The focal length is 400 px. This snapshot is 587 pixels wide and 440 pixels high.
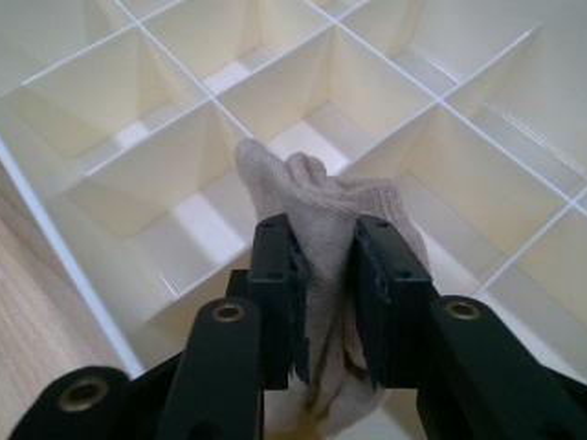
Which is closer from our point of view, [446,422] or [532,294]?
[446,422]

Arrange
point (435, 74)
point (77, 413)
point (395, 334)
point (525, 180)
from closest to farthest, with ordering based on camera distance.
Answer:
point (77, 413) < point (395, 334) < point (525, 180) < point (435, 74)

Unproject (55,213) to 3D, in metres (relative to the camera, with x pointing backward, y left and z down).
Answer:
(-0.111, 0.067, -0.002)

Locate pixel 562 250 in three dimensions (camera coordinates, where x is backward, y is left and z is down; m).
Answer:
(-0.143, -0.096, 0.011)

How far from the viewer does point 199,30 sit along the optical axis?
19.3 centimetres

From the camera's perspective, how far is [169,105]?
21.1 centimetres

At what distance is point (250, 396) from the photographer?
0.163ft

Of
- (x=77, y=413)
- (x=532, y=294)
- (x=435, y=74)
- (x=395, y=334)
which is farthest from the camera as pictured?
(x=435, y=74)

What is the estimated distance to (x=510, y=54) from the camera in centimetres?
16.5

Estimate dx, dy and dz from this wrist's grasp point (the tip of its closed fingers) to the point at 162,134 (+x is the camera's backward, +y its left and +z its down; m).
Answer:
(-0.035, 0.056, -0.038)

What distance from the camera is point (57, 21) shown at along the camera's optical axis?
20.1 centimetres

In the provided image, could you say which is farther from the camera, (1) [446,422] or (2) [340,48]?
(2) [340,48]

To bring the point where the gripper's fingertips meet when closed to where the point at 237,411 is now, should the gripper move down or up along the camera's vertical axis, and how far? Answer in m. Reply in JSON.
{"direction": "down", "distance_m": 0.017}

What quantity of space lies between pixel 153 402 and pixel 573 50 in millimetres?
193

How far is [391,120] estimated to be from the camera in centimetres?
17.7

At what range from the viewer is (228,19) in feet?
0.652

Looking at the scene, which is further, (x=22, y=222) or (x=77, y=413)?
(x=22, y=222)

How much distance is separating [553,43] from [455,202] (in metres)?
0.076

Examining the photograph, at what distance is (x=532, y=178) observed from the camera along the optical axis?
135 millimetres

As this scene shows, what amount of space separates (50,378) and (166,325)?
0.069 m

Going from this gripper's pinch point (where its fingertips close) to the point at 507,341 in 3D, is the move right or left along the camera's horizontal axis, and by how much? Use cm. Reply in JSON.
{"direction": "right", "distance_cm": 2.4}

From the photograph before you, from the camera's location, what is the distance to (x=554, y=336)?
0.510 ft

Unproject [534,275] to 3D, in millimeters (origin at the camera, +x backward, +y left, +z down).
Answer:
(-162, -98, 23)

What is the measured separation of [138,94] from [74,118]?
0.032 metres

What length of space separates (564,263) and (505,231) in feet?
0.077

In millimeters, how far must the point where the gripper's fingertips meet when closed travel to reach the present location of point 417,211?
84

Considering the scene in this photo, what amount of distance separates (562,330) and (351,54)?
141mm
